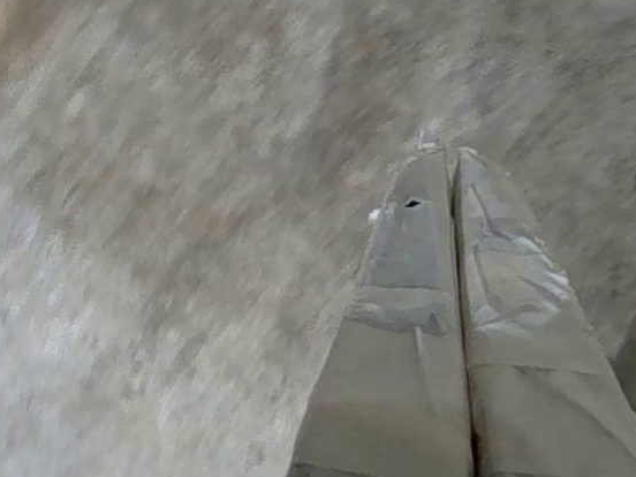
**how far apart point (148, 1) and point (274, 297)
A: 13 centimeters
B: 44 centimeters
C: 24 centimeters
D: 80 centimeters**
C

**I want to know how far point (430, 16) is from the camera.
A: 28 centimeters
B: 8 centimeters
C: 53 centimeters
D: 15 centimeters**
C

**Let me know the depth of point (251, 186).
A: 56 centimeters
B: 32 centimeters**
A

**What is the distance between the camera and point (256, 203)?
A: 121 centimeters
B: 176 centimeters
C: 56 centimeters
D: 82 centimeters**
C

**Looking at this photo, what's the depth of point (50, 159)?
A: 123 centimeters
B: 58 centimeters
C: 27 centimeters
D: 13 centimeters**
B

**What's the depth of point (16, 323) in this frame?
A: 60 centimeters
B: 28 centimeters**
A

**what is distance of point (148, 1) to the camera
A: 120 centimeters
B: 558 centimeters
C: 259 centimeters
D: 56 centimeters**
D

**Depth reading at point (274, 297)?
A: 96 centimeters
B: 57 centimeters
C: 20 centimeters
D: 34 centimeters**
B

